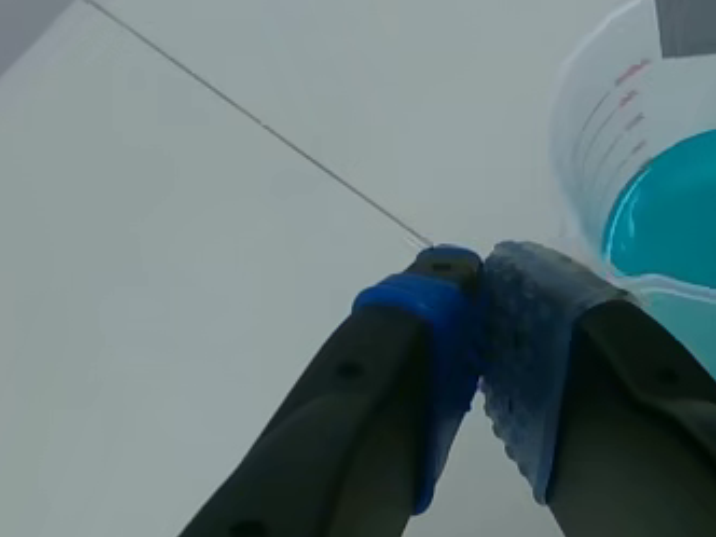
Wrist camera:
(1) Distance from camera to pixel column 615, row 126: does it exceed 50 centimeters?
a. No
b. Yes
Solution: a
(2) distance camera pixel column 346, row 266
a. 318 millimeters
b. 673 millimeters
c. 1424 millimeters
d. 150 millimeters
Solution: a
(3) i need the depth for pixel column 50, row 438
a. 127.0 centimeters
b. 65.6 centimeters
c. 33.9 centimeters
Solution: c
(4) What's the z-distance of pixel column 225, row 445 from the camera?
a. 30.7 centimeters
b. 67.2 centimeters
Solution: a
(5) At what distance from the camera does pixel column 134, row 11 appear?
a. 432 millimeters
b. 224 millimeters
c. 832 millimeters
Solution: a
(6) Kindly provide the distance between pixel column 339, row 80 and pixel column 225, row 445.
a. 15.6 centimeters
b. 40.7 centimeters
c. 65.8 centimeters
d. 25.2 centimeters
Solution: a
